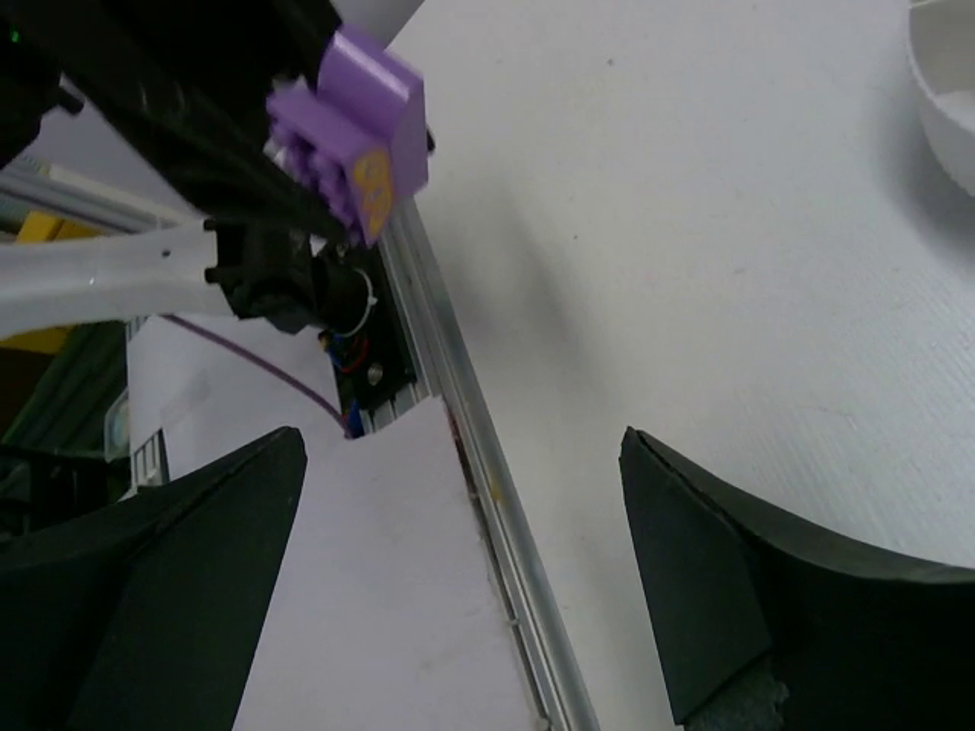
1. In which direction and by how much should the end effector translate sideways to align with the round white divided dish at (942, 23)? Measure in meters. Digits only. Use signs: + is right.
0.181
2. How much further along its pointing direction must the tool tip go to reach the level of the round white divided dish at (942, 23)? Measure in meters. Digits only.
0.170
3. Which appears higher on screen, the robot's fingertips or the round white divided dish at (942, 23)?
the round white divided dish at (942, 23)
